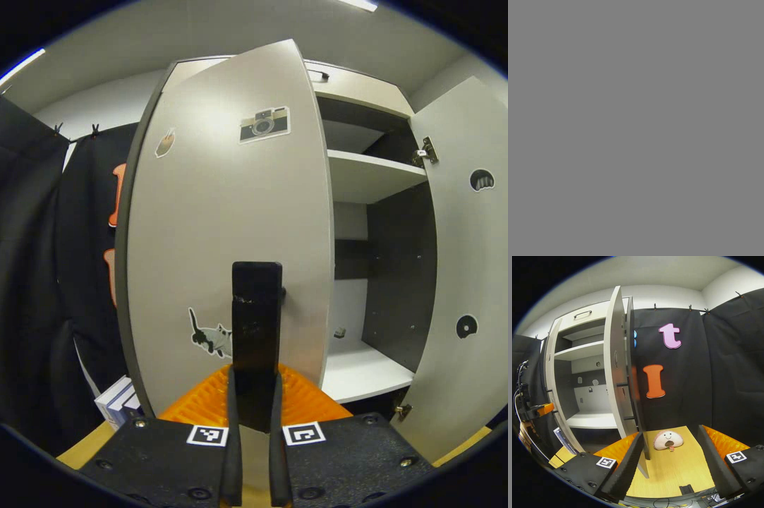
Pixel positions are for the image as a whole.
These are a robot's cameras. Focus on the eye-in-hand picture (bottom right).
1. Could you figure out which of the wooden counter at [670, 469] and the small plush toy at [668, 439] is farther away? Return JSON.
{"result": "small plush toy"}
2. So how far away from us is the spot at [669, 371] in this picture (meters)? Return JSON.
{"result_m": 1.002}
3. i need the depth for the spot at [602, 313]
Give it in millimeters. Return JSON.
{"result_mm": 448}
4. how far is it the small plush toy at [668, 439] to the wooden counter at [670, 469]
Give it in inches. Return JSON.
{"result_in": 10.2}
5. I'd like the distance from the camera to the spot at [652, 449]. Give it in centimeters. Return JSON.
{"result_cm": 71.5}
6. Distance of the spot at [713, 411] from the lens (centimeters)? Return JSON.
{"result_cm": 94.5}
